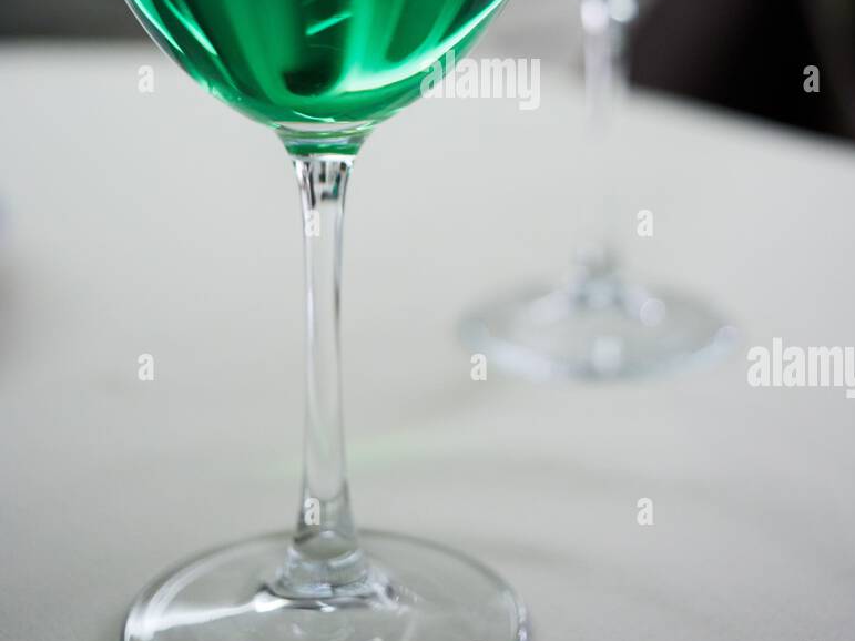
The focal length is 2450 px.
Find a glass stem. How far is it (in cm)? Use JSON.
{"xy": [324, 416], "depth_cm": 44.4}
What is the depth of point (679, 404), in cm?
54.1
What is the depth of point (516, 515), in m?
0.486
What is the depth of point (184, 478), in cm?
49.6
